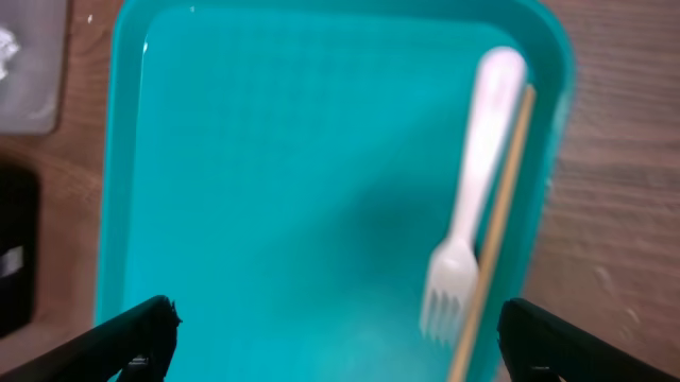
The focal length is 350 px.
Q: I need the approach-axis distance from the fingertips to the thin stick.
A) 9.9 cm B) 4.6 cm C) 2.2 cm
A: A
Q: Lateral shift needed to align the end effector with the teal tray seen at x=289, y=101?
A) left by 3.3 cm B) right by 3.3 cm
A: A
Q: Report the horizontal and vertical correction that brings the gripper in line with the white fork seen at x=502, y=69.
A) right by 8.4 cm and down by 5.4 cm B) left by 8.4 cm and up by 5.4 cm C) right by 8.4 cm and up by 5.4 cm D) left by 8.4 cm and down by 5.4 cm
A: C
Q: Estimate how much forward motion is left before the fingertips come level with the white fork.
A) 5.8 cm B) 11.5 cm
A: B
Q: if the hand moves 30 cm straight ahead, does it still fall short of the teal tray
A) Yes B) No
A: B
Q: Is the thin stick to the gripper's left or to its right?
A) right B) left
A: A
